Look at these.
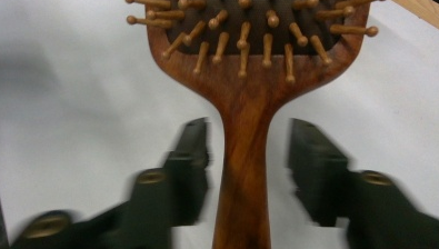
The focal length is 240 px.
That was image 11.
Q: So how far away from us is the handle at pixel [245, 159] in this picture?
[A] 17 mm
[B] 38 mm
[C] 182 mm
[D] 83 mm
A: D
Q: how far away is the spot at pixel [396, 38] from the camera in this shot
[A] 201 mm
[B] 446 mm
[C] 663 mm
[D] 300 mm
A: D
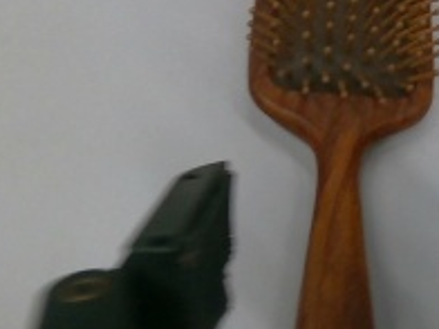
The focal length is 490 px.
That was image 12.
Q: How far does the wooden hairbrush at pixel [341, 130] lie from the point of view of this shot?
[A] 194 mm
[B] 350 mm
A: A
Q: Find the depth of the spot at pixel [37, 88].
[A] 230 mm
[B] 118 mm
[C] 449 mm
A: A
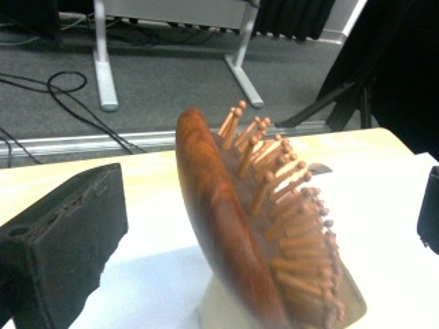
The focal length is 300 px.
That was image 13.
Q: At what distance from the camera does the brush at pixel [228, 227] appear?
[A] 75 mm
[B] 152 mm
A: A
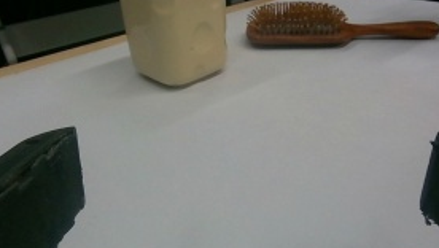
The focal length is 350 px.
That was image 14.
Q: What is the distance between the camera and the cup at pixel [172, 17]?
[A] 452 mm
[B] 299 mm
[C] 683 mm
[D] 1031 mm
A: B
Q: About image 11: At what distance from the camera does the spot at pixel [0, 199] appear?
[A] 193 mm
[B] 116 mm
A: A
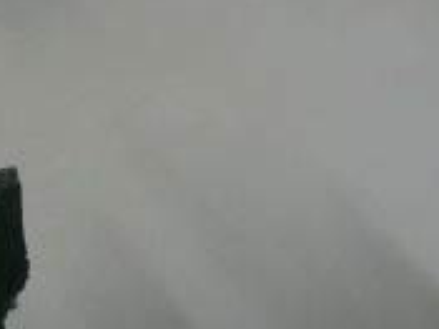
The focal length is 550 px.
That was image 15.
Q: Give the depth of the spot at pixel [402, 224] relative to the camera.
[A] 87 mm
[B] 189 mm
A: B
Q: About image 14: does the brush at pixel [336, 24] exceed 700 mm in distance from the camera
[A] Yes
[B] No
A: B
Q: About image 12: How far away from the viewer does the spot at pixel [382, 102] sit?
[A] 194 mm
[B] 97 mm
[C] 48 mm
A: A
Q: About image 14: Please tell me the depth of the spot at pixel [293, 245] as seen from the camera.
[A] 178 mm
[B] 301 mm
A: A
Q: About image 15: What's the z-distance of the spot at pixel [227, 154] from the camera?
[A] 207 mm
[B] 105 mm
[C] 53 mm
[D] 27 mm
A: A
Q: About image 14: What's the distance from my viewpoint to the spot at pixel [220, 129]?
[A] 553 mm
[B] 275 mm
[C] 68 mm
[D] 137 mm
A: B
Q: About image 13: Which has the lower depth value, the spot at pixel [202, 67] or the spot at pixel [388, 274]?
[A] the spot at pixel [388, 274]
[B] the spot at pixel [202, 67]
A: A
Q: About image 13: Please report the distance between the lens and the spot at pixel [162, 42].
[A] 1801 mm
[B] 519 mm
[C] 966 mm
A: A
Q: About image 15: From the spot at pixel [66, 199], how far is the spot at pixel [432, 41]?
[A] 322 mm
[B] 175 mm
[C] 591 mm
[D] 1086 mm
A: B
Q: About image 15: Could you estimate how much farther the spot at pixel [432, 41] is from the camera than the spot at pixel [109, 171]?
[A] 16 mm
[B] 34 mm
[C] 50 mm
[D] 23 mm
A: C
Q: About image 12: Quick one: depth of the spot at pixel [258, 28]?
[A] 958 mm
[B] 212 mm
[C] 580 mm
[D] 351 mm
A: B
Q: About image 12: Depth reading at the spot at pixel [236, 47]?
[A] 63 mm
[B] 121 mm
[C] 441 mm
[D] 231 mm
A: D
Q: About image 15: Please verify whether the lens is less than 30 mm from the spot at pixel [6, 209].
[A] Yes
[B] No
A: B
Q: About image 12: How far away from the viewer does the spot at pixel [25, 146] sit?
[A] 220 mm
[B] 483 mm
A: A
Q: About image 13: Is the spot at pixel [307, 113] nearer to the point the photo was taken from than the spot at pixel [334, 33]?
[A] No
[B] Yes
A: B
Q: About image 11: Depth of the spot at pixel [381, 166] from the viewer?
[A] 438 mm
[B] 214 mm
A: B
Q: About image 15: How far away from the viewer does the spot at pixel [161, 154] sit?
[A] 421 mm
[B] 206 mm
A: B
